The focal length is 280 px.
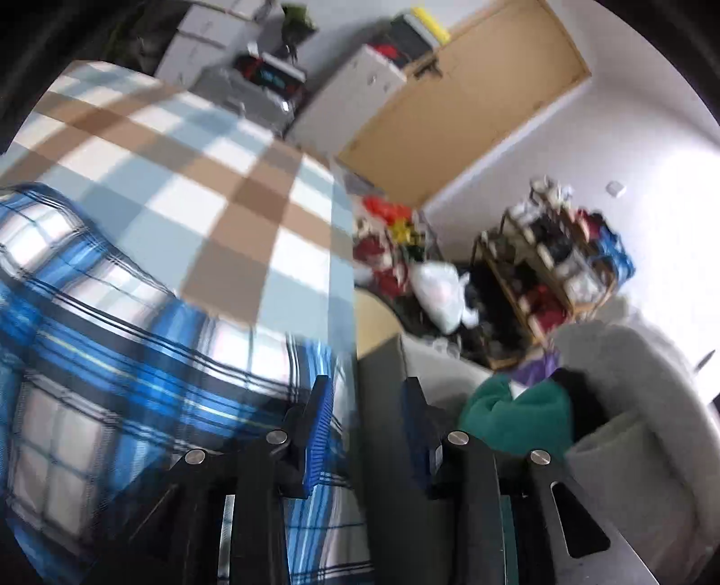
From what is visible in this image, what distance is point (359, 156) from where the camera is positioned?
5.401 ft

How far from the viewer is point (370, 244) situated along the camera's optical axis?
3.587 feet

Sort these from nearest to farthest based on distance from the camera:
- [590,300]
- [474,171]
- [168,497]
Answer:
[168,497]
[590,300]
[474,171]

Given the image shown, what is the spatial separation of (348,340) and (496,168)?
1990 millimetres

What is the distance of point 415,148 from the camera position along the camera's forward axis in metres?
1.627

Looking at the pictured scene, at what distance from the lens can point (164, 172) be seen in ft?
0.591

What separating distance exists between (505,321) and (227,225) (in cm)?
111.2

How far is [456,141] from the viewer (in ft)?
5.250

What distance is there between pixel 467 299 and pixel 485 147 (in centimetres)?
129.8

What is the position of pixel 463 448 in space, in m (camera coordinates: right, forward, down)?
(0.028, 0.070, 0.040)

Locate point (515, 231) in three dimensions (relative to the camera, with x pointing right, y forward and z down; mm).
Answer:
(696, 1146, -363)

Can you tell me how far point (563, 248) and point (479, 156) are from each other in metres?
1.192

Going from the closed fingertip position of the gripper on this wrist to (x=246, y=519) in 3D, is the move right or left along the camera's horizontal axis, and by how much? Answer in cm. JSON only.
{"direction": "left", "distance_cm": 2.8}

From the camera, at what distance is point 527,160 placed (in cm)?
147.7

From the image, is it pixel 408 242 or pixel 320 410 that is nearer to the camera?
pixel 320 410

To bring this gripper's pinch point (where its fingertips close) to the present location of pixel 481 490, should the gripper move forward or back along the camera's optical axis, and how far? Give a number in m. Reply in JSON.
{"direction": "back", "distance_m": 0.076}

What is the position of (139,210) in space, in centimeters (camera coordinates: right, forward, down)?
(-16.8, 14.6, -7.3)

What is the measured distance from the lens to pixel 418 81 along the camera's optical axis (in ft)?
4.161

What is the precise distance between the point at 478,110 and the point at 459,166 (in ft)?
1.516

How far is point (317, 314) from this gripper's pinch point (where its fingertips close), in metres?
0.103

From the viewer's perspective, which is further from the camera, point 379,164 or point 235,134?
point 379,164

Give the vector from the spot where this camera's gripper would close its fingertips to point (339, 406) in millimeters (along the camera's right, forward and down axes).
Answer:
(-19, 50, 28)

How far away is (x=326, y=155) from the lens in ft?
3.876

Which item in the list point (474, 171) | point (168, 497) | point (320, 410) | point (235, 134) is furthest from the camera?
point (474, 171)

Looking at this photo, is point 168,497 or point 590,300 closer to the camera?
point 168,497

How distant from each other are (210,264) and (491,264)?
3.923 feet

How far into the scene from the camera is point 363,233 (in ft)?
3.902
